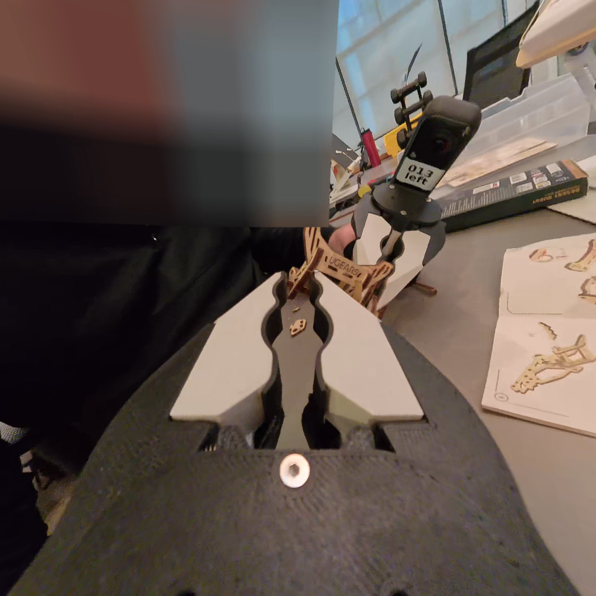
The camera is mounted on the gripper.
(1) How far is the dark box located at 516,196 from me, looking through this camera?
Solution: 30.6 cm
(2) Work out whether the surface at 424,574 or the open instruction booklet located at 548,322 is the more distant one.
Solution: The open instruction booklet located at 548,322
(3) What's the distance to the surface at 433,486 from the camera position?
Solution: 4.7 cm
